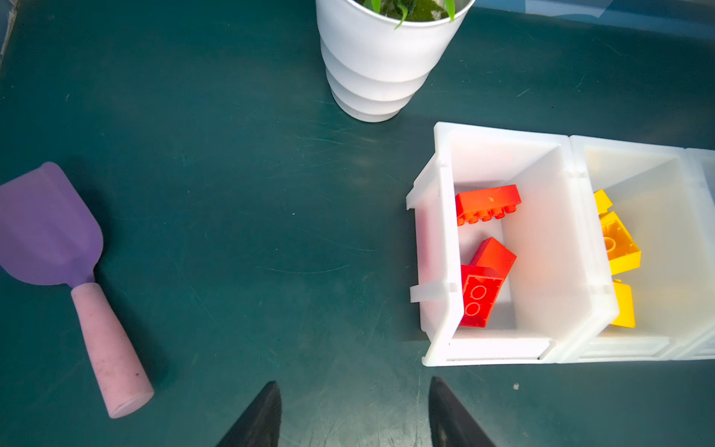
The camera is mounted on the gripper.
Q: Looking at this frame, how far are the fingertips from the white flower pot at <371, 65>?
A: Looks like 8.5 inches.
Q: How much should the hand move up or down, in its own frame, to line up with the red-brick bin at <440, 232>?
A: It's 0.5 inches up.
Q: depth of the red-brick bin at <440, 232>
A: Looks like 7.3 inches.
Q: How far does the red-brick bin at <440, 232> sit to either side of the jaws?
A: 2.6 inches to the right, approximately.
